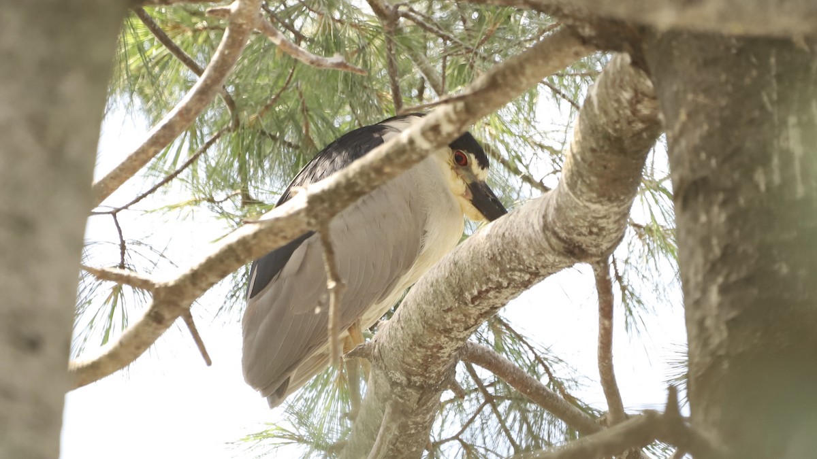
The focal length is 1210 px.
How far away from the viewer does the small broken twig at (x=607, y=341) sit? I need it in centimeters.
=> 149.6 cm
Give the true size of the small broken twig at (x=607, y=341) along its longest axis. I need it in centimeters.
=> 20.2 cm
